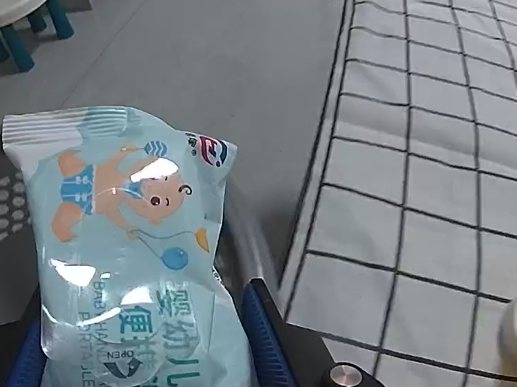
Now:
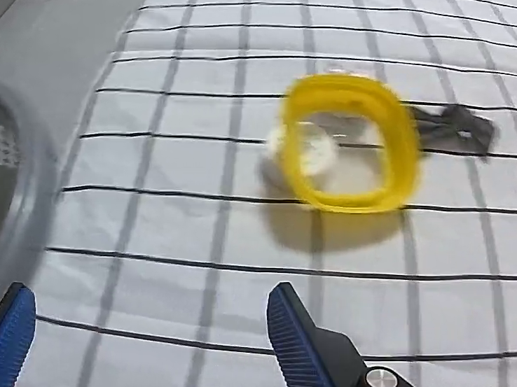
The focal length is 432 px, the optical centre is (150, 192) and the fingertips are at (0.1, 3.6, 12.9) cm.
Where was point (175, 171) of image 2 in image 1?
[419, 328]
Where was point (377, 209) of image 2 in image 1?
out of view
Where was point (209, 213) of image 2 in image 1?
out of view
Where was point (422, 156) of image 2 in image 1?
out of view
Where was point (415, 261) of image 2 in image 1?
out of view
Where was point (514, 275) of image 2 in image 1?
out of view
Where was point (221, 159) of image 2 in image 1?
[468, 320]
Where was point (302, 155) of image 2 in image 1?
out of view
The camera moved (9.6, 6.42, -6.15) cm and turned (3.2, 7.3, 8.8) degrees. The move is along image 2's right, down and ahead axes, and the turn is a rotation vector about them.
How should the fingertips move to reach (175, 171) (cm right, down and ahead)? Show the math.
Same point in image 1: (419, 328)
Lens distortion: too large to triangulate
Estimated depth ≈ 23.3 cm
Right of the camera = (x - centre x) * depth / focal length = (175 - 150) * 23.3 / 432 = 1.3 cm
Down from the camera = (y - centre y) * depth / focal length = (171 - 192) * 23.3 / 432 = -1.1 cm
From the fingertips = (right, down, depth) - fingertips = (1.3, -1.1, 23.3) - (0.1, 3.6, 12.9) = (1.2, -4.7, 10.4) cm
Between the fingers? no
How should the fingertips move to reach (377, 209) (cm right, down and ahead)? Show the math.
Same point in image 1: out of view, so can't triangulate
Estimated depth ≈ 18.2 cm
Right of the camera ≈ 10.6 cm
Down from the camera ≈ 0.8 cm
From the fingertips = (right, down, depth) - fingertips = (10.6, 0.8, 18.2) - (0.1, 3.6, 12.9) = (10.5, -2.8, 5.3) cm
Between the fingers? no
